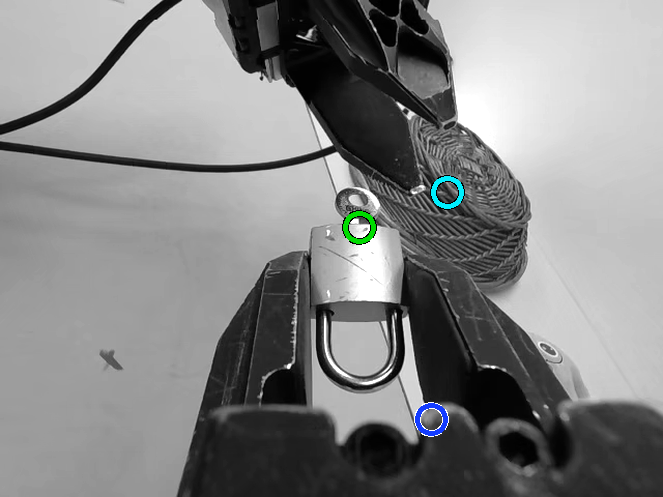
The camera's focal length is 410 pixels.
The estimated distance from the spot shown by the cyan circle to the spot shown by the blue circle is 41.9 cm.
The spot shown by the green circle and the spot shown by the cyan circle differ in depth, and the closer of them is the spot shown by the green circle.
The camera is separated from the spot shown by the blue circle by 5.7 cm.
